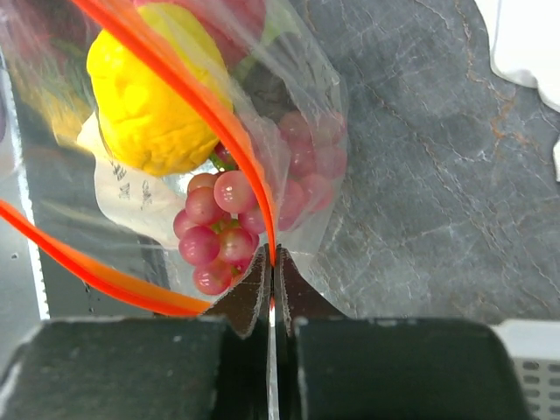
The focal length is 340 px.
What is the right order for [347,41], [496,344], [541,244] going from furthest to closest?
[347,41] → [541,244] → [496,344]

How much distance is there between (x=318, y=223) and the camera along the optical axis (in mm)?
283

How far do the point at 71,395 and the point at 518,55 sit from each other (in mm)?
314

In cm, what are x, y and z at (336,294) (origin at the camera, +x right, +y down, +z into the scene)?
(4.7, 6.8, 28.0)

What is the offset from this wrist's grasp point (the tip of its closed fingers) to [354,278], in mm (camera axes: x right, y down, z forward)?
(64, 34, 128)

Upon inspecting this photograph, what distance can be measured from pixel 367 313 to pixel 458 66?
0.21 metres

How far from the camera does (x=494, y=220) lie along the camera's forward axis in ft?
0.84

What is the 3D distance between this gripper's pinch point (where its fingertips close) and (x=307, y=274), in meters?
0.14

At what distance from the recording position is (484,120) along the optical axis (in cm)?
26.1

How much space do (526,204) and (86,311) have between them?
392 millimetres

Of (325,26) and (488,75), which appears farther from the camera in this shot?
(325,26)

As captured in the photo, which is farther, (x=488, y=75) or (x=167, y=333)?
(x=488, y=75)

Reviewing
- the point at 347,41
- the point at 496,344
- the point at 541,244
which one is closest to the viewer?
the point at 496,344

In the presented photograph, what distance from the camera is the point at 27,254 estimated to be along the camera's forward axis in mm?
346

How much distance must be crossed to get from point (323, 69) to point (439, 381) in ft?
0.95

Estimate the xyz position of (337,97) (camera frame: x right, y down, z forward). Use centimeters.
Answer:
(4.9, -9.5, 28.6)

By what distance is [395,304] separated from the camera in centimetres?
26.9

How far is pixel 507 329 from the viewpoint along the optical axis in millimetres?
161

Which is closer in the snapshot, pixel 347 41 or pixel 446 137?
pixel 446 137

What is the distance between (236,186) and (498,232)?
0.710 feet

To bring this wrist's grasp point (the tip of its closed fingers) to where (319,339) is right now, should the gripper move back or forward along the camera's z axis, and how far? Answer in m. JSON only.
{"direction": "back", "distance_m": 0.116}

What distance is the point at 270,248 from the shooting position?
0.13 meters

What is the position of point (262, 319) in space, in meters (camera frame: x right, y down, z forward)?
(-0.004, 0.025, 0.078)

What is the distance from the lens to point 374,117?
279 mm

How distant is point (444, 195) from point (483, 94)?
0.08m

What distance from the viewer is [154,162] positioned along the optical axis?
0.14m

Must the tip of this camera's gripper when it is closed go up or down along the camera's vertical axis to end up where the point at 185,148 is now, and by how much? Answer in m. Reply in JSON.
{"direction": "up", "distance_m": 0.045}
